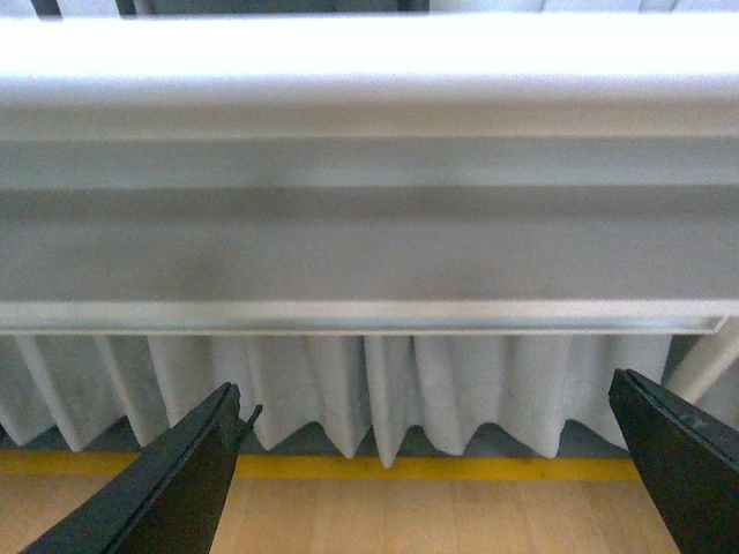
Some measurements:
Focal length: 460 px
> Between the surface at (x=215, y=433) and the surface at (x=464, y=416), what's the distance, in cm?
Approximately 77.6 centimeters
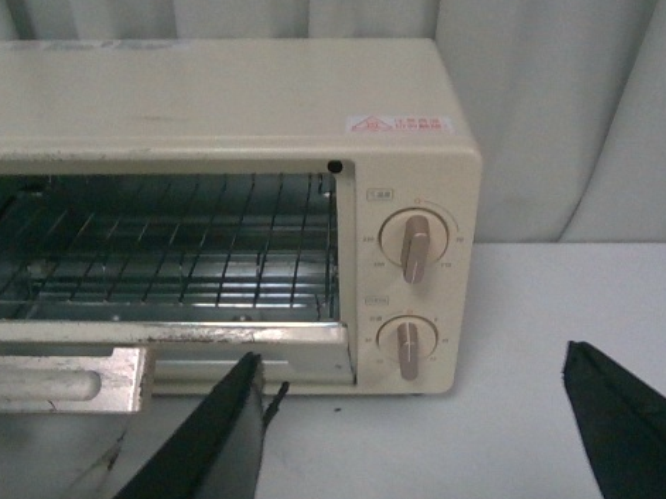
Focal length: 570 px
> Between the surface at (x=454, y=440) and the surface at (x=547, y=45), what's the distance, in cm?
Approximately 30.6 centimeters
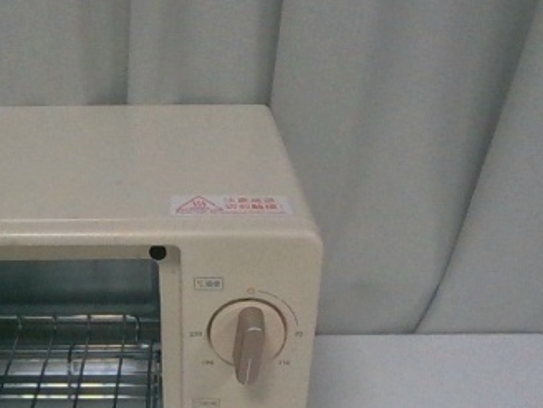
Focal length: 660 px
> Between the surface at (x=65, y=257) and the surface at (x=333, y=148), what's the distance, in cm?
Approximately 25.6 centimeters
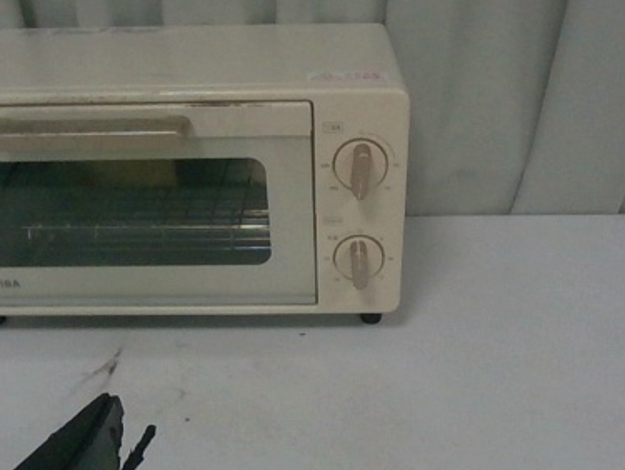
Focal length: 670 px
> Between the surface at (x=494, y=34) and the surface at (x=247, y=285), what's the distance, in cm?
Approximately 31.5 centimeters
